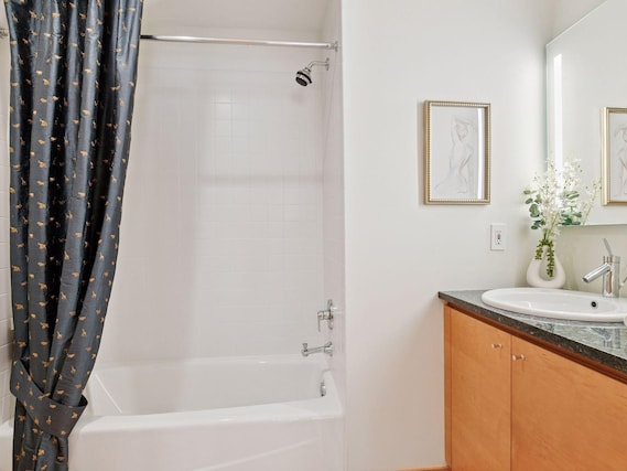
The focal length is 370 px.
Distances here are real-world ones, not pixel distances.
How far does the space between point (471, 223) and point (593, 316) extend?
0.69 metres

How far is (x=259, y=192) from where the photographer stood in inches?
89.1

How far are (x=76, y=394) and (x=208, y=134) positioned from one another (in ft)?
4.87

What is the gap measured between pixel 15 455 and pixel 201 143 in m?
1.68

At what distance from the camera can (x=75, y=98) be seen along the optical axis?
146 cm

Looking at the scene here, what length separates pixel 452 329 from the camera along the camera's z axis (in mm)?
1576

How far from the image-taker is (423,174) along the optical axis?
65.2 inches

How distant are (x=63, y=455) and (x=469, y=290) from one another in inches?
70.1

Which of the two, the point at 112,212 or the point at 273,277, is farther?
the point at 273,277

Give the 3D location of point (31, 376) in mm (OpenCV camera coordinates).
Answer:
(-1131, 566, 1482)

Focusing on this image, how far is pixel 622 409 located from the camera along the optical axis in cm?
79

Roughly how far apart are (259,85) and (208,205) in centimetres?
80

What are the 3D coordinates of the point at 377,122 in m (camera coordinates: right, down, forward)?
(0.29, -0.50, 1.64)

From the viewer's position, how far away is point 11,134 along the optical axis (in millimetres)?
1454

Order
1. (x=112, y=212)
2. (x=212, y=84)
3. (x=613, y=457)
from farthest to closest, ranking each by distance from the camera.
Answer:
(x=212, y=84)
(x=112, y=212)
(x=613, y=457)

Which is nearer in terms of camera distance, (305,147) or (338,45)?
(338,45)

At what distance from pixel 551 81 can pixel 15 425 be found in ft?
8.95

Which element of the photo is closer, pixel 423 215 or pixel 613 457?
pixel 613 457

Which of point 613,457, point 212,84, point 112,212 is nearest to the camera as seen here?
point 613,457

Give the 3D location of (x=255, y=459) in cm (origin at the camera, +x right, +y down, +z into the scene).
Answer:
(-24, 92, 151)

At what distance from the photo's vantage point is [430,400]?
1.66m

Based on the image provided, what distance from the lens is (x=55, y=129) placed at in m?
1.49

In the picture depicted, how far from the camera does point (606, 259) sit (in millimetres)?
1380
